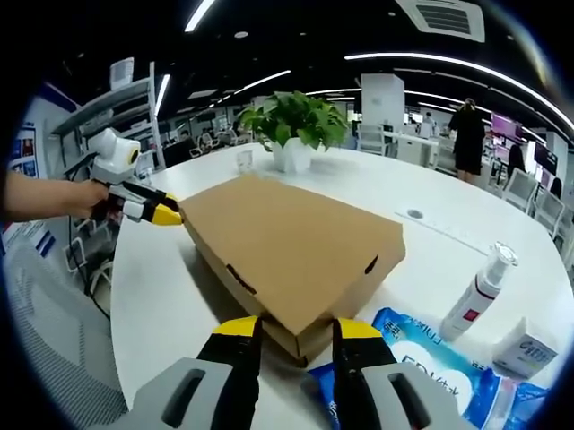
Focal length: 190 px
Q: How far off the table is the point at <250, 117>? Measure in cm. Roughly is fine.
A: 22
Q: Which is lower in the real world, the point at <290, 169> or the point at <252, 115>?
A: point at <290, 169>
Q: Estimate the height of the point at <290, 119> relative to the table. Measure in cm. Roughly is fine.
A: 19
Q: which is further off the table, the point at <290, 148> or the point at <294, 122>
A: point at <294, 122>
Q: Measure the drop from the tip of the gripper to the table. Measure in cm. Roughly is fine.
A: 7
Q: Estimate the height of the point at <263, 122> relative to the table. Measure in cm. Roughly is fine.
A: 20
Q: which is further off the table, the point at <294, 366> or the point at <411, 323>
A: point at <411, 323>
